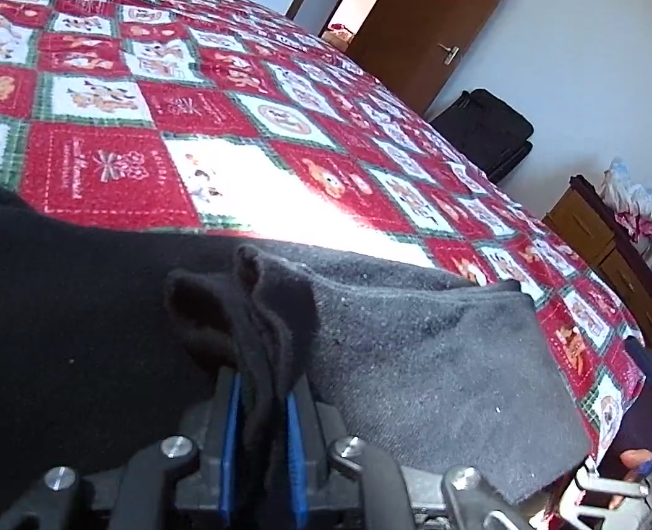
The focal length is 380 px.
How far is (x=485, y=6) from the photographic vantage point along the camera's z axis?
6.480ft

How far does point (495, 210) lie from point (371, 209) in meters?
0.342

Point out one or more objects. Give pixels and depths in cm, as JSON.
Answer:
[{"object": "red checked bed", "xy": [107, 104], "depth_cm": 21.0}, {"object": "pants", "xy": [423, 352], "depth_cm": 17.1}]

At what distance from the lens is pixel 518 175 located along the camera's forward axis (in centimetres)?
211.0

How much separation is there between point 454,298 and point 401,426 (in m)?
0.093

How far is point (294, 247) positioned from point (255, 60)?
39.3cm

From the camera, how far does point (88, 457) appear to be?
2.84 inches

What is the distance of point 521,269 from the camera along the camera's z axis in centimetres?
39.8

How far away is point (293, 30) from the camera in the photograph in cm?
93.2

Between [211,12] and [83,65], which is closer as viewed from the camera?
[83,65]

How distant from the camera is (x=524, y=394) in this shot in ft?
0.667

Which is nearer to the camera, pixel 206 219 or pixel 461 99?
pixel 206 219

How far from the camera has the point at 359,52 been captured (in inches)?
109.32

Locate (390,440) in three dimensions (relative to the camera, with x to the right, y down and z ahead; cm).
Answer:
(2.7, 6.7, 13.5)

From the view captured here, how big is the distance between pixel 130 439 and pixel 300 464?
4.6cm

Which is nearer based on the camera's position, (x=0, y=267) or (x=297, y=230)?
(x=0, y=267)

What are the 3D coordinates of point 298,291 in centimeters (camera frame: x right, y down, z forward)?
(-0.9, 0.9, 12.9)

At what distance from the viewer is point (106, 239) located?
0.367 feet
